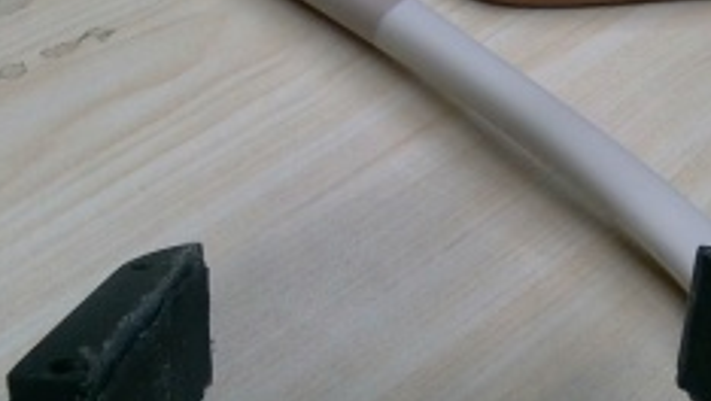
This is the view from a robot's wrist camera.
Q1. Give the 3D distance separating the point at (x=256, y=290) and the pale ladle at pixel (x=475, y=68).
A1. approximately 7.0 centimeters

Q2. Work out whether the pale ladle at pixel (x=475, y=68) or the point at (x=636, y=19) is the more distant one.
A2. the point at (x=636, y=19)

Q3. Need depth of the point at (x=86, y=287) from the camera.
A3. approximately 13.9 centimeters

